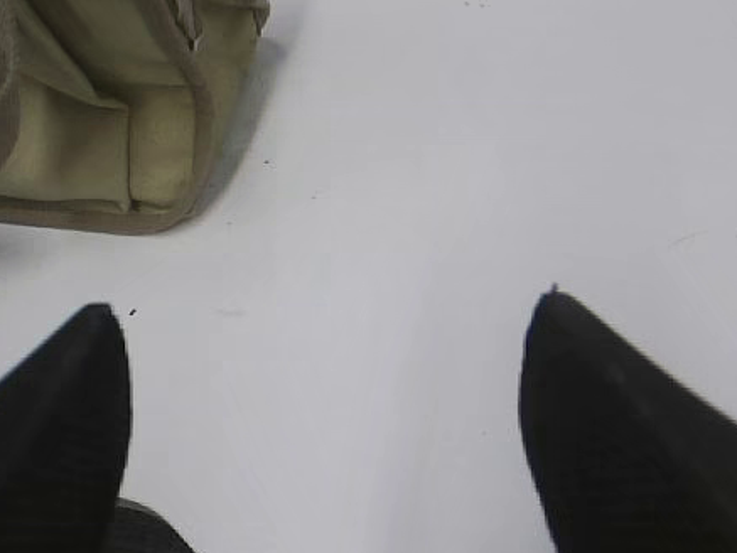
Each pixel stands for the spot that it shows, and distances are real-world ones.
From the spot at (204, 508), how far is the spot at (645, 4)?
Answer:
The spot at (204, 508) and the spot at (645, 4) are 36.0 cm apart.
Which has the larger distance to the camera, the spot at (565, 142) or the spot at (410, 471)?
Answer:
In terms of distance to the camera, between the spot at (565, 142) and the spot at (410, 471) the larger belongs to the spot at (565, 142).
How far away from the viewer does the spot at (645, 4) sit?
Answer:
In camera coordinates, the spot at (645, 4) has a depth of 47.3 cm.
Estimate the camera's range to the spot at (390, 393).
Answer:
Relative to the camera, the spot at (390, 393) sits at a depth of 36.4 cm.
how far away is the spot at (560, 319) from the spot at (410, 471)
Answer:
The distance of the spot at (410, 471) from the spot at (560, 319) is about 24.7 cm.
